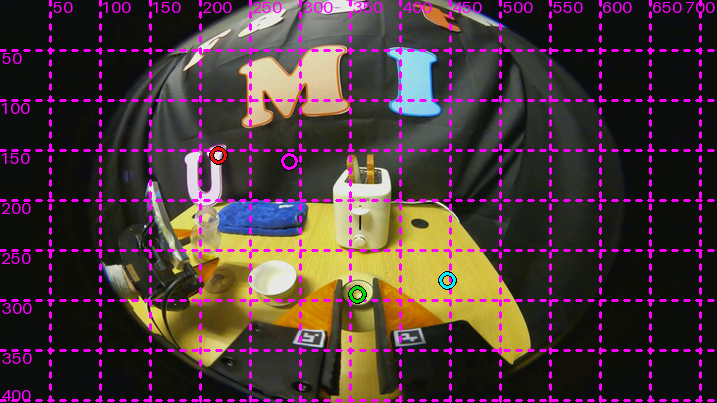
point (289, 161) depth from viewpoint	59 cm.
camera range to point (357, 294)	13 cm.
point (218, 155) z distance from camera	54 cm.
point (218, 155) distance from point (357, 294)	78 cm.
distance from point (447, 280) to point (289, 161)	62 cm.
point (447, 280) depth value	31 cm.
